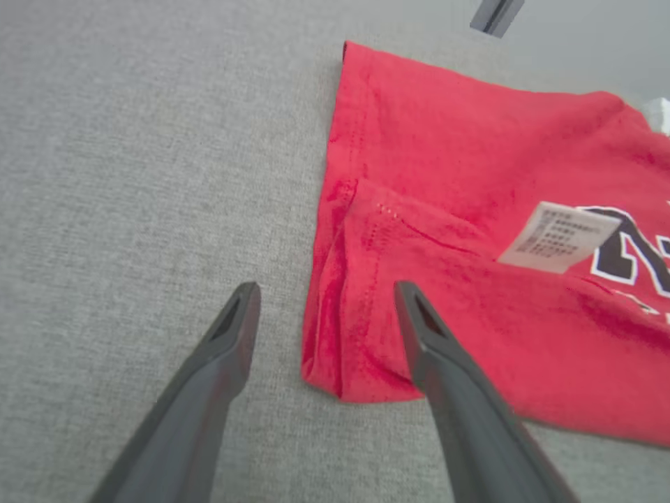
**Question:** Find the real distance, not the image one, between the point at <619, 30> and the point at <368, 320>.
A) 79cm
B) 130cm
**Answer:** A

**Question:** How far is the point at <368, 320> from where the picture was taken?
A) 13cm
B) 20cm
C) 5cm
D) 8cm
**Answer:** A

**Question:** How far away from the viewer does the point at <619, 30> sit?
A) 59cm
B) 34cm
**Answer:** A

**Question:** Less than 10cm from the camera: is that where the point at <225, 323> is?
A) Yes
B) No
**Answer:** A

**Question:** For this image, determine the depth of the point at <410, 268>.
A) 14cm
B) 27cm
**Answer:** A

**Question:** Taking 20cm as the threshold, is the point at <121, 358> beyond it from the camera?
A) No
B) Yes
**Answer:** A

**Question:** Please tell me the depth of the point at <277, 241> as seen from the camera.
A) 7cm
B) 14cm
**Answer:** B

